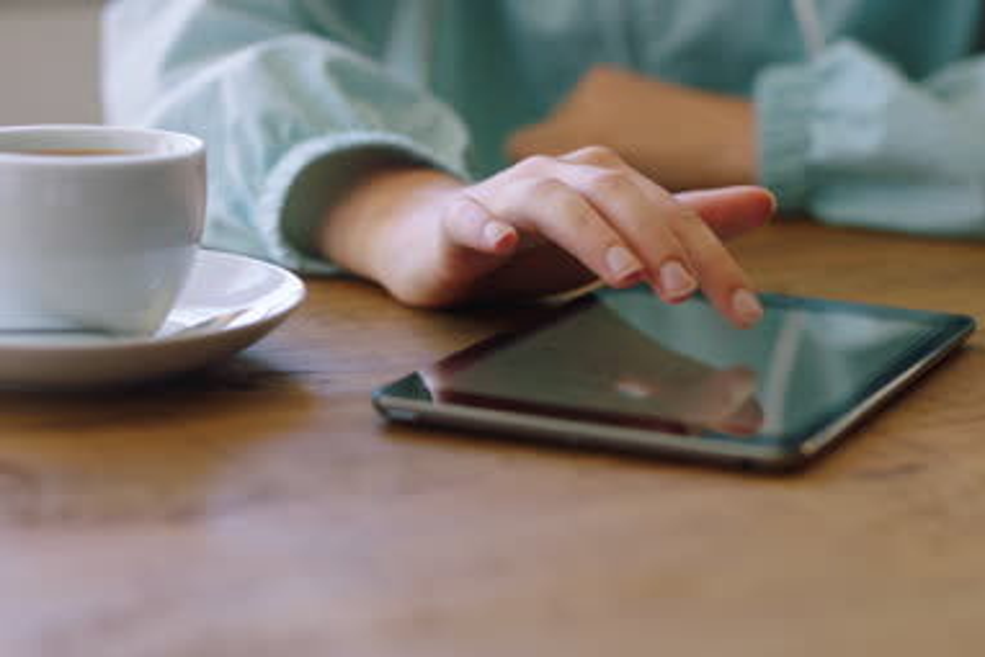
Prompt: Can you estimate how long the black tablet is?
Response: The physical length of the black tablet comes to roughly 22.5 cm.

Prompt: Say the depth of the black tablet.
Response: The camera sees the black tablet at a depth of 79.4 cm.

